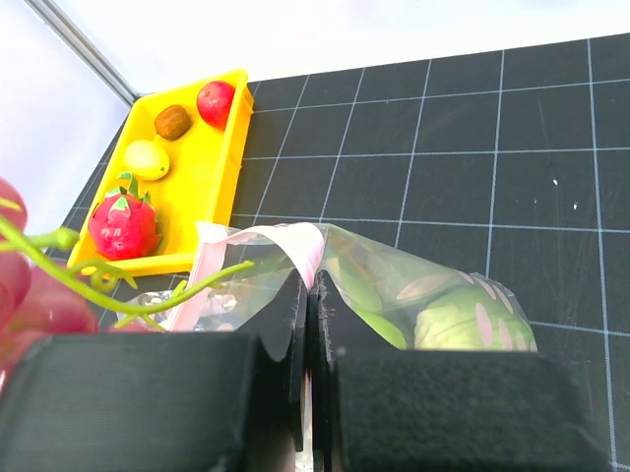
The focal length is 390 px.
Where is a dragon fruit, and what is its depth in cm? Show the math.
Location: (123, 223)
Edges: (91, 235), (150, 206)
Apparent size = √((150 - 91)² + (235 - 206)²) = 66 px
True size ≈ 9.0 cm
Distance = focal length · true size / apparent size = 390 · 9.0 / 66 = 53.2 cm
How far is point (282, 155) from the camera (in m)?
0.614
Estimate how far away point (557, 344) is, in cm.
36.0
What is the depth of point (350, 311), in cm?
10.3
